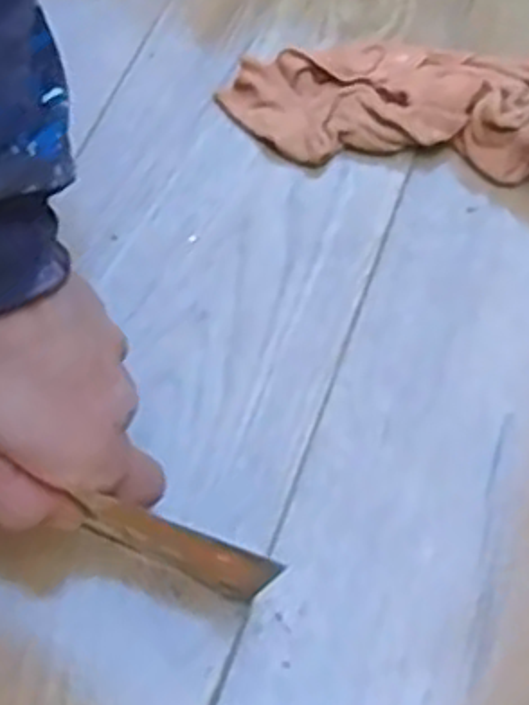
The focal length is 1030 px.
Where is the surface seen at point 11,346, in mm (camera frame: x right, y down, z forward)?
(-81, -2, 327)

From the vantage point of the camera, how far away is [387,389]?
46.0cm

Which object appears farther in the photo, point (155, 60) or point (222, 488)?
point (155, 60)

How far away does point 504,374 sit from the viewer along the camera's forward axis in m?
0.469

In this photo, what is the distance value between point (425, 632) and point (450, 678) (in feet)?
0.056

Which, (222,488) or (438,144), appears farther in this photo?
(438,144)

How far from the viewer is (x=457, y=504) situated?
1.448ft

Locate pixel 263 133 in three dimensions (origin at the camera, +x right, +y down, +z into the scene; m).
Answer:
(0.000, -0.107, 0.501)

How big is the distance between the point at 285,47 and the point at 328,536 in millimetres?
247

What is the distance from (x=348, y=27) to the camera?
0.542 meters

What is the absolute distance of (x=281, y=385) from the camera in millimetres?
457

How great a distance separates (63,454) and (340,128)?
0.236m

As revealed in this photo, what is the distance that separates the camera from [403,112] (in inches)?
19.68

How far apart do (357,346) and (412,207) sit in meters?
0.081

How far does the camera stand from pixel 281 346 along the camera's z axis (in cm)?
46.3

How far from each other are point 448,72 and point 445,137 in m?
0.035

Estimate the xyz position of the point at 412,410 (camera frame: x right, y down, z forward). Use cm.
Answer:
(6.2, 2.2, 45.8)

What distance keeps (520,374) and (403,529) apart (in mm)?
89

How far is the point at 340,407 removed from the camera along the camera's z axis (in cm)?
45.5

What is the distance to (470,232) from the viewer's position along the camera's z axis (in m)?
0.502
